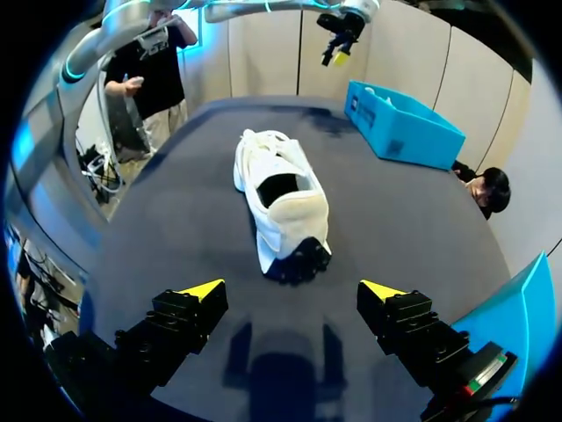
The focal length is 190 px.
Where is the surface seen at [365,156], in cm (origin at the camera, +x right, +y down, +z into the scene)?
(18.5, -15.3, 42.6)

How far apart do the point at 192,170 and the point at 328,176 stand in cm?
30.0

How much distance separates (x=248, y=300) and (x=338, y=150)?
0.385 meters

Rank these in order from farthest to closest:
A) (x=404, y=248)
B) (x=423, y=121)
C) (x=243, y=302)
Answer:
1. (x=423, y=121)
2. (x=404, y=248)
3. (x=243, y=302)

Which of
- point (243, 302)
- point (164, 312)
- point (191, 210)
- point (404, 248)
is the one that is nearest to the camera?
point (164, 312)

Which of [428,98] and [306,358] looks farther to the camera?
[428,98]

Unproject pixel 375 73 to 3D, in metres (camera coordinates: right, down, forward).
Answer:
(0.819, -1.417, 1.290)

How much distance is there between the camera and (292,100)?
0.715m

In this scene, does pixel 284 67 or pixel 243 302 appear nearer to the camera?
pixel 243 302

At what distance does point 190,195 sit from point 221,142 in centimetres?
20.4

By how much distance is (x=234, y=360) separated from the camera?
0.156m

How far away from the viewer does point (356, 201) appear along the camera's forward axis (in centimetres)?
32.0

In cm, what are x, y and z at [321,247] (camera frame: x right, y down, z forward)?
(2.9, 3.1, 18.3)

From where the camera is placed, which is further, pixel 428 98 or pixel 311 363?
pixel 428 98

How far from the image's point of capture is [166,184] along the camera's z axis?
1.101ft

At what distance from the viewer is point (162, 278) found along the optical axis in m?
0.209

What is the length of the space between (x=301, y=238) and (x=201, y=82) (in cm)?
217.5

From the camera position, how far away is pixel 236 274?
0.742 feet

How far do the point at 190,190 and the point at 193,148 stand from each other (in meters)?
0.184

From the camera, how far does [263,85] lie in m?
1.472

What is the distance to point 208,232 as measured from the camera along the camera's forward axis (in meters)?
0.265

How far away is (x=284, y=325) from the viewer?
188 mm

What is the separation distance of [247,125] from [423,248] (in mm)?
565
